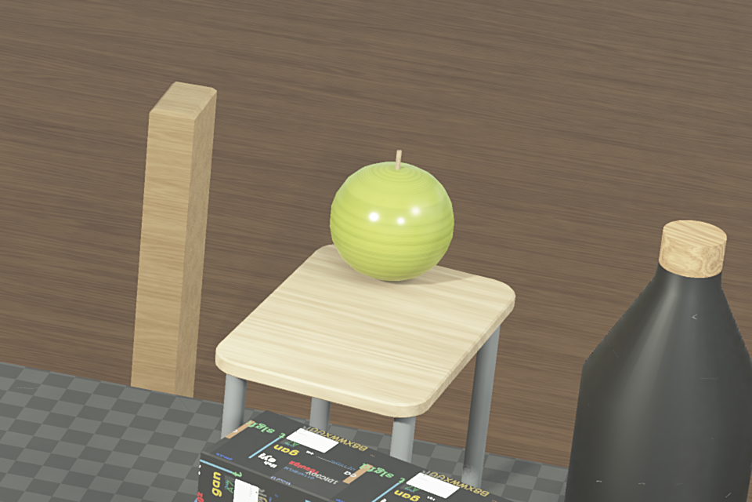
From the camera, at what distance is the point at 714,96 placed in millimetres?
4385

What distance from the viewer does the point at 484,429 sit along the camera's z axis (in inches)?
64.78

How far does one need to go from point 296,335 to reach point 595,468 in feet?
0.58

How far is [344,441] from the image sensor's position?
57.89 inches

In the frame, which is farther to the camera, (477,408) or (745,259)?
(745,259)

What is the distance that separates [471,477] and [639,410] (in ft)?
0.76

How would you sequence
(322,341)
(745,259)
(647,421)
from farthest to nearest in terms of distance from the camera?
(745,259)
(322,341)
(647,421)

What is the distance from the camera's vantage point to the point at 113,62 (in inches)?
168.67

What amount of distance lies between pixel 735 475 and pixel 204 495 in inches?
9.97

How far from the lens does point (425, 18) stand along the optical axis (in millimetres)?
4566

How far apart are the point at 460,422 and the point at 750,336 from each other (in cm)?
45.5

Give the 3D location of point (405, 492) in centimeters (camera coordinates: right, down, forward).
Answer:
(1.4, 11.2, 143.0)

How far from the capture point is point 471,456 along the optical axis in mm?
1651

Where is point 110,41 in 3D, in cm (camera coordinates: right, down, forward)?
(-37.7, -29.7, 435.8)

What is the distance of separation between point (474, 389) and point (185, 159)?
1393 millimetres

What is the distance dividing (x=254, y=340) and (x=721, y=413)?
0.24 metres

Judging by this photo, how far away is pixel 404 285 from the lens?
63.53 inches

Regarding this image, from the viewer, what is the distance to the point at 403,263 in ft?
5.22

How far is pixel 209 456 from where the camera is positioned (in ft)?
4.75

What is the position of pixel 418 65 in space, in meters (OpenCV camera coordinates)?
(0.061, -0.264, 4.385)

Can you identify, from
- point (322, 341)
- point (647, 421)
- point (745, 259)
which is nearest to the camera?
point (647, 421)

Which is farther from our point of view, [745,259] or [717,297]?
[745,259]
